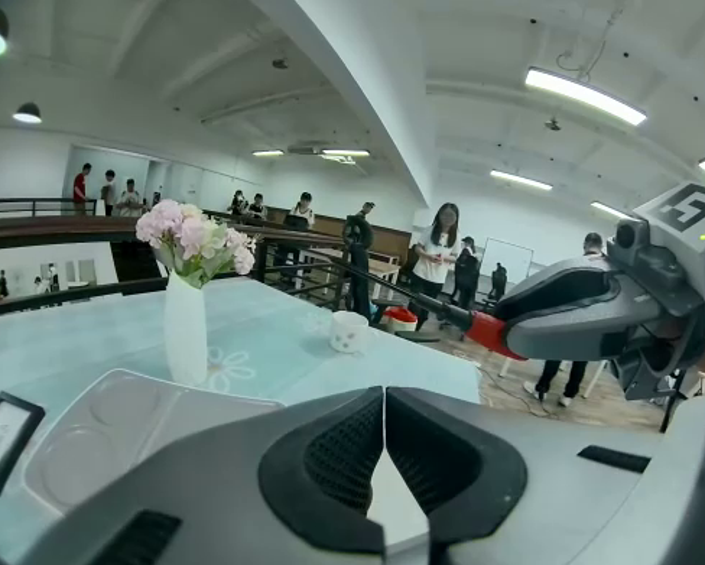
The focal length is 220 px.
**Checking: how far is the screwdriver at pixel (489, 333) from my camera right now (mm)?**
About 135 millimeters.

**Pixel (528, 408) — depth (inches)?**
About 57.9 inches.

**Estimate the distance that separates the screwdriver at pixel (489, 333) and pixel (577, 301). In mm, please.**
About 86 millimeters.

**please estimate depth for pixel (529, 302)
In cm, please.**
About 13.7 centimeters.

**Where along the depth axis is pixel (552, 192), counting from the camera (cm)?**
About 391.9 centimeters.

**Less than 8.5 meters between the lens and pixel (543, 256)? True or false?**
True.

